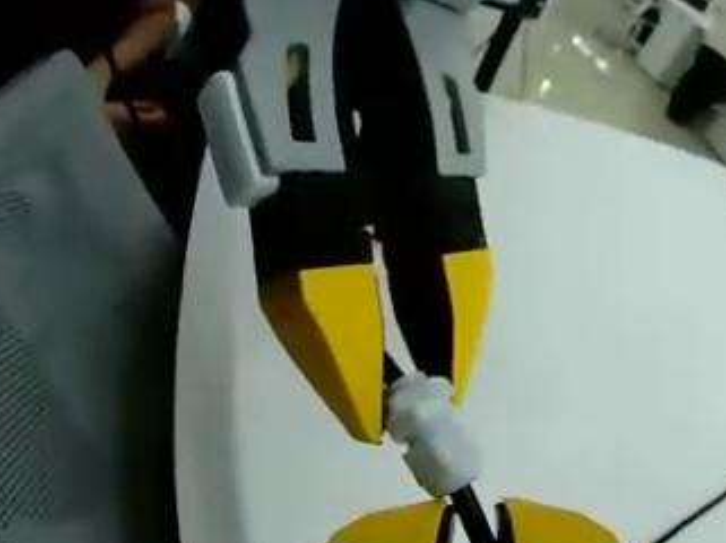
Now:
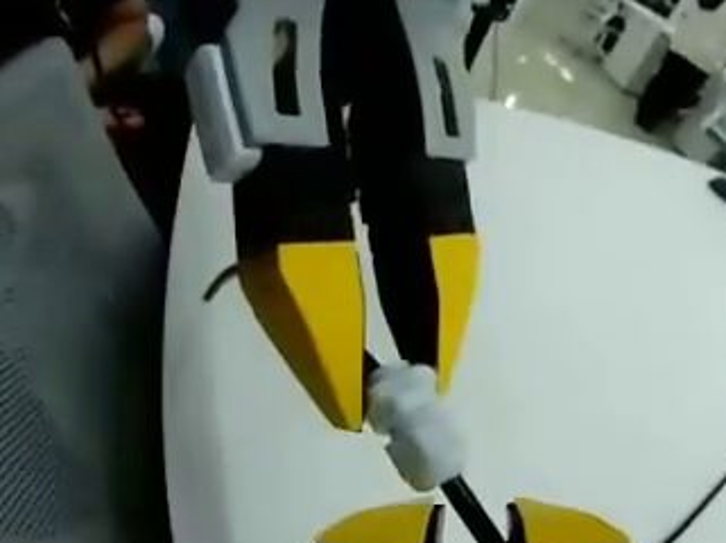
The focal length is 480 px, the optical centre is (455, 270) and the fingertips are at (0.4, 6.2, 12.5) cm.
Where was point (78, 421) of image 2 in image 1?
[91, 415]
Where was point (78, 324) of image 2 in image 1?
[92, 321]
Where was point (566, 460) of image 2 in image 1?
[576, 468]
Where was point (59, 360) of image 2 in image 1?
[74, 360]
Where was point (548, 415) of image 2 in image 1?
[560, 423]
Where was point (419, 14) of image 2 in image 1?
[428, 31]
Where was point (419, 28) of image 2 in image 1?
[428, 45]
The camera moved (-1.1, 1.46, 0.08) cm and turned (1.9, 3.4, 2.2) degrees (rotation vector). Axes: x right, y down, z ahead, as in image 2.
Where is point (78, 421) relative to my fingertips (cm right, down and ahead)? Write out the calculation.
In image 1: (91, 415)
Lens distortion: too large to triangulate
Estimated depth ~ 19.4 cm
Right of the camera ~ -20.9 cm
Down from the camera ~ 8.3 cm
Offset = (right, down, depth) - fingertips = (-20.9, 8.3, 19.4) - (0.4, 6.2, 12.5) = (-21.3, 2.1, 6.9) cm
Between the fingers? no
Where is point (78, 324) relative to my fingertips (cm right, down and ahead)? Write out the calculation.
In image 1: (92, 321)
Lens distortion: too large to triangulate
Estimated depth ~ 21.7 cm
Right of the camera ~ -22.3 cm
Down from the camera ~ 3.2 cm
Offset = (right, down, depth) - fingertips = (-22.3, 3.2, 21.7) - (0.4, 6.2, 12.5) = (-22.7, -3.0, 9.2) cm
Between the fingers? no
